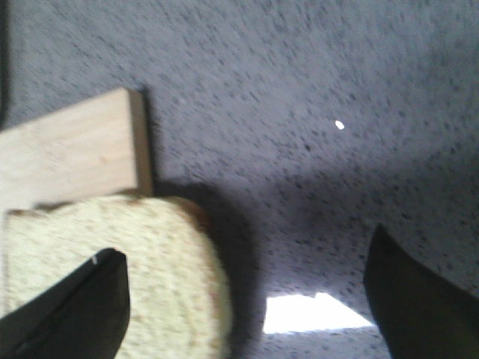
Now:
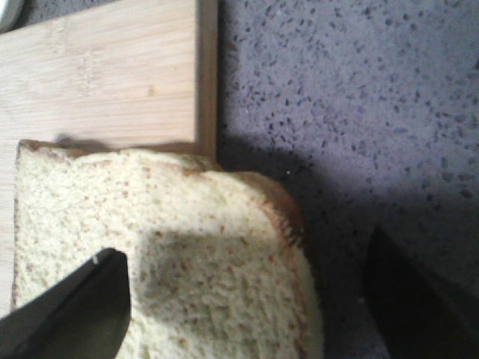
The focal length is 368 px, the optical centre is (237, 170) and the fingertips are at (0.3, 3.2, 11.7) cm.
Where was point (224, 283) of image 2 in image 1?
[161, 268]
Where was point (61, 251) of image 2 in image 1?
[44, 283]
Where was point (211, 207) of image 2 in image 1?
[148, 221]
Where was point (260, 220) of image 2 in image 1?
[178, 221]
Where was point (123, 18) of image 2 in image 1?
[78, 116]
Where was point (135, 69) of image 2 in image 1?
[89, 148]
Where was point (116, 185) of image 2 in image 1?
[83, 224]
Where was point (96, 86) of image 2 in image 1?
[61, 164]
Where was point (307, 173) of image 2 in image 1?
[212, 194]
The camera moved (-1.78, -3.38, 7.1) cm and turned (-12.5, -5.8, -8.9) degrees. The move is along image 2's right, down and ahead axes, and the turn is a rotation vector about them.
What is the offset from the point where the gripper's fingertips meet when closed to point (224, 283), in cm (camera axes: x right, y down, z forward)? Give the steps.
Same point in image 1: (161, 268)
Lens distortion: small
Corrected for the turn = (161, 268) rotated by (12.5, 5.8, 8.9) degrees = (193, 175)
Disparity in y = 175 - 283 = -108 px
Pixels from centre = 175 - 170 = 5 px
Depth = (focal length * move down - pixels from centre * move ahead) / disparity = (368 * (-3.38) - 5 * 7.1) / (-108) = (-1243.84 - 35.5) / (-108) = -1279.34 / (-108) = 11.8 cm
Right of the camera = (x - centre x) * depth / focal length = (224 - 237) * 11.8 / 368 = -0.4 cm
Down from the camera = (y - centre y) * depth / focal length = (283 - 170) * 11.8 / 368 = 3.6 cm
Offset = (right, down, depth) - fingertips = (-0.4, 3.6, 11.8) - (0.3, 3.2, 11.7) = (-0.7, 0.4, 0.1) cm
Would closing now pinch that exact spot? yes
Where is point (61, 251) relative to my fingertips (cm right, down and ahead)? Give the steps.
Same point in image 1: (44, 283)
Lens distortion: small
Corrected for the turn = (44, 283) rotated by (12.5, 5.8, 8.9) degrees = (87, 171)
Disparity in y = 171 - 251 = -80 px
Pixels from centre = 171 - 170 = 1 px
Depth = (focal length * move down - pixels from centre * move ahead) / disparity = (368 * (-3.38) - 1 * 7.1) / (-80) = (-1243.84 - 7.1) / (-80) = -1250.94 / (-80) = 15.6 cm
Right of the camera = (x - centre x) * depth / focal length = (61 - 237) * 15.6 / 368 = -7.5 cm
Down from the camera = (y - centre y) * depth / focal length = (251 - 170) * 15.6 / 368 = 3.4 cm
Offset = (right, down, depth) - fingertips = (-7.5, 3.4, 15.6) - (0.3, 3.2, 11.7) = (-7.8, 0.2, 3.9) cm
Would closing now pinch that exact spot? no
